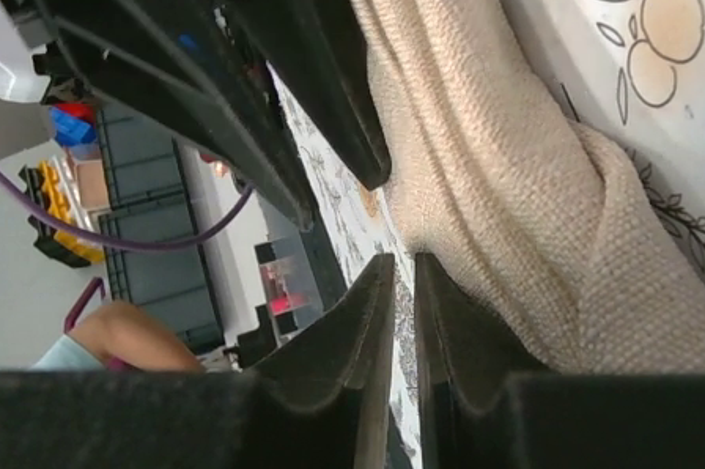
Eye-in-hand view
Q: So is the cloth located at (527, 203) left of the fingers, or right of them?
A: Right.
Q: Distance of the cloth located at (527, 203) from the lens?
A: About 3in.
